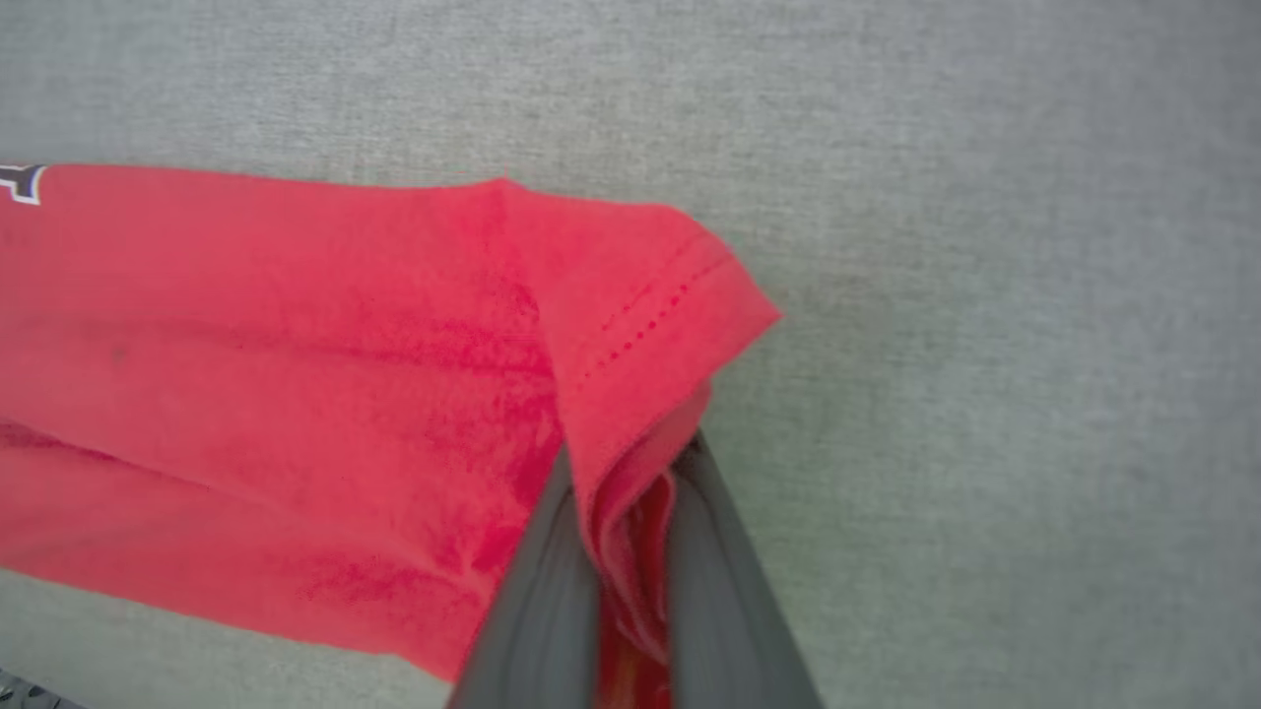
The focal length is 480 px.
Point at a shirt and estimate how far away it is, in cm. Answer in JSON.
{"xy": [295, 394], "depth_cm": 12.9}
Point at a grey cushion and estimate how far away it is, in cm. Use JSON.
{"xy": [985, 294], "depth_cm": 11.6}
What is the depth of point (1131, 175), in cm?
11.4
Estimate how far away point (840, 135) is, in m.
0.121
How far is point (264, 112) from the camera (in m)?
0.138
